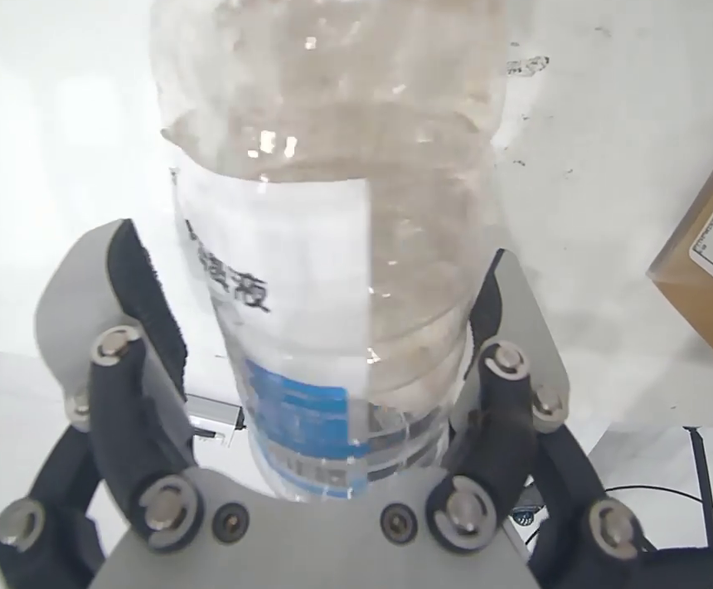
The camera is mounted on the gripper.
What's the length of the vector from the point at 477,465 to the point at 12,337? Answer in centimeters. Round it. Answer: 20 cm
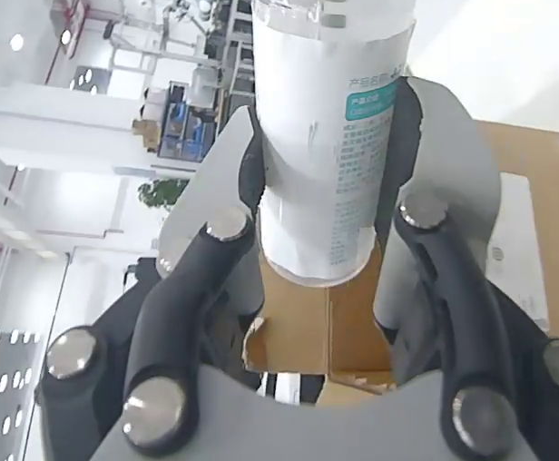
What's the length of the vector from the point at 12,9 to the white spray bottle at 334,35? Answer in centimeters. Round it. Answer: 787 cm
